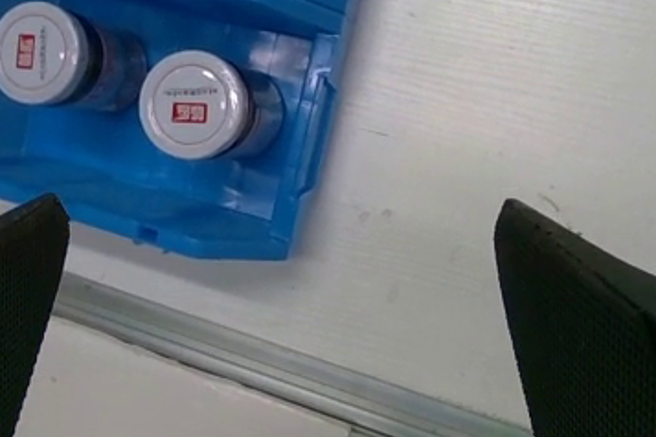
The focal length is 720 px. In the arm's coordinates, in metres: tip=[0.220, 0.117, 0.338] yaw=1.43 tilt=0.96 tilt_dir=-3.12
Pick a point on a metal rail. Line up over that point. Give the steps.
Metal rail: pixel (272, 368)
Where the gripper would land: (418, 180)
Gap right in the picture ~ -0.099 m
Gap up in the picture ~ -0.128 m
Picture right, in the arm's axes = (cos(yaw), sin(yaw)) = (cos(1.43), sin(1.43)) = (0.140, 0.990)
Picture up, in the arm's axes = (-sin(yaw), cos(yaw)) = (-0.990, 0.140)
Move = gap right * picture right + gap up * picture up = -0.099 * (0.140, 0.990) + (-0.128) * (-0.990, 0.140) = (0.113, -0.116) m
Goal = tip + move = (0.220, 0.117) + (0.113, -0.116) = (0.333, 0.001) m
Distance to move = sqrt(0.113**2 + (-0.116)**2) = 0.162 m
Lined up already (within 0.02 m)? 0.162 >= 0.02, so no
